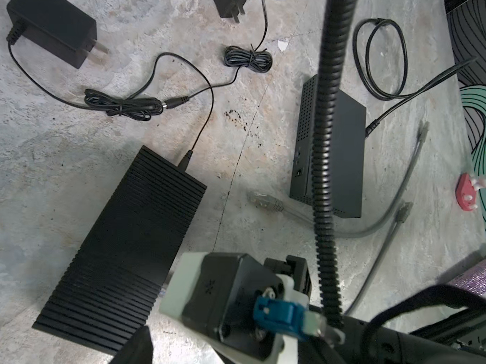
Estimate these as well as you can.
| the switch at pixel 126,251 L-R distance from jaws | left 7 cm |
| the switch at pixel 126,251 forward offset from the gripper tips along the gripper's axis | 9 cm |
